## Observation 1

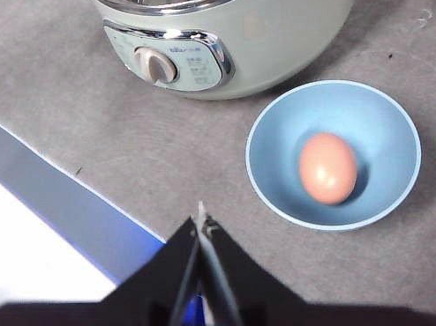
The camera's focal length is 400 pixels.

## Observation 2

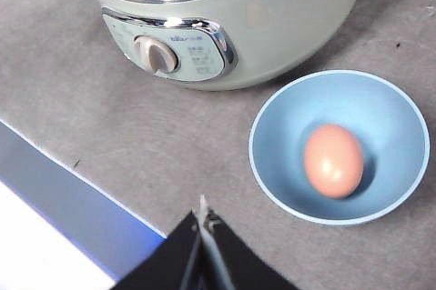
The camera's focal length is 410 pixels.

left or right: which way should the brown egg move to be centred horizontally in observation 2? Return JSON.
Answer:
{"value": "left"}
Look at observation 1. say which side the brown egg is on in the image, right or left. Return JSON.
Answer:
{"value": "right"}
